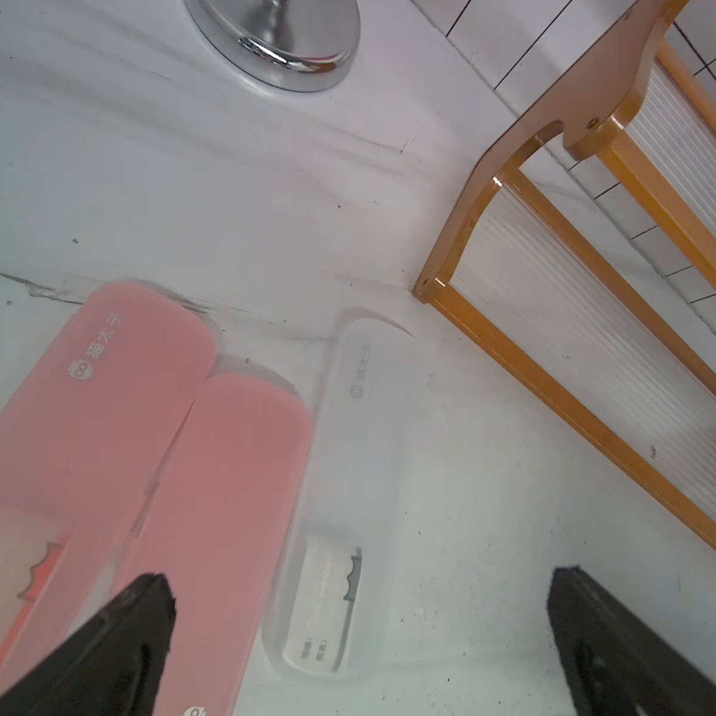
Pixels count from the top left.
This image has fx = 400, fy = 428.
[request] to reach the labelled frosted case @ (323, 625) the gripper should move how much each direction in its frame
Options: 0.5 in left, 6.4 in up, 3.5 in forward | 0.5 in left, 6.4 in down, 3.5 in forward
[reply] 0.5 in left, 6.4 in down, 3.5 in forward
